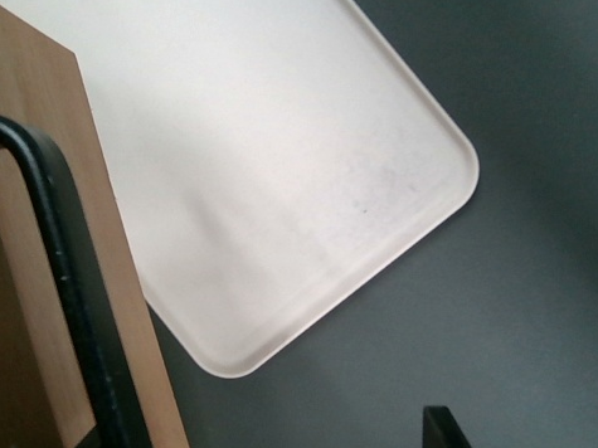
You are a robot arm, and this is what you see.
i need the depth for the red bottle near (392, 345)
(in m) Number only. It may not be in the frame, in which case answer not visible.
not visible
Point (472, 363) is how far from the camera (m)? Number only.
0.370
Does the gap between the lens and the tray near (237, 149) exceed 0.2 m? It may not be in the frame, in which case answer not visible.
yes
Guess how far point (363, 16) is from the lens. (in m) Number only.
0.369
